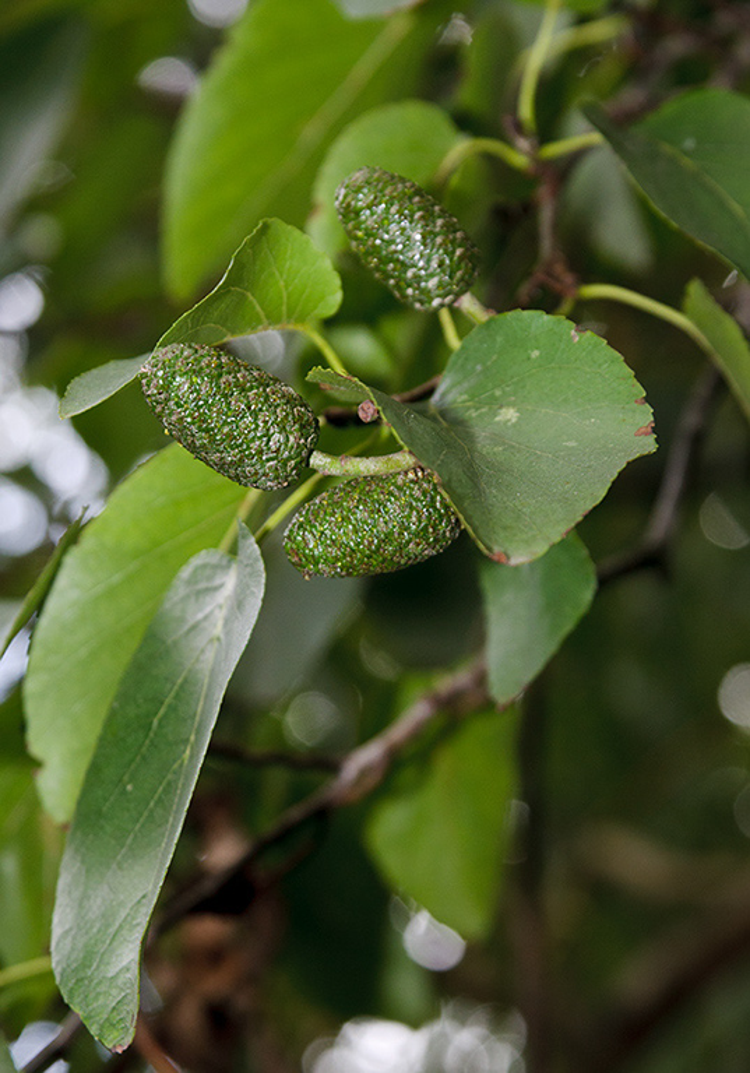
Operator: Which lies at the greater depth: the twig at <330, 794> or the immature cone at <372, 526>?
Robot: the twig
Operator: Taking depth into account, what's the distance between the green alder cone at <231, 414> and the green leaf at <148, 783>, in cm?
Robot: around 4.6 cm
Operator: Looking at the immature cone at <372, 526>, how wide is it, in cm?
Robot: around 1.1 cm
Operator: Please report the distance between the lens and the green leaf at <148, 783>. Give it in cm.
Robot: around 17.8 cm
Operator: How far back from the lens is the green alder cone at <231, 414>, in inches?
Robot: around 6.5 in
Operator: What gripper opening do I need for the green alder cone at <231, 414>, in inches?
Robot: around 0.5 in
